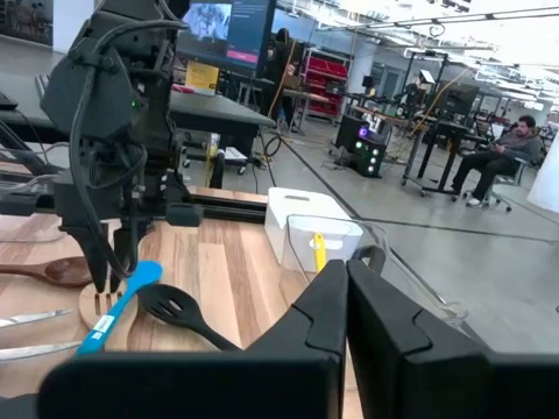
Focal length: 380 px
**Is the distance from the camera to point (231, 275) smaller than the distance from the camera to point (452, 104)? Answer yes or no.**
yes

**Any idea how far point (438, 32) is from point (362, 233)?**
6102 millimetres

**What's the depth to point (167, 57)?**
399 millimetres

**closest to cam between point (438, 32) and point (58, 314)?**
point (58, 314)

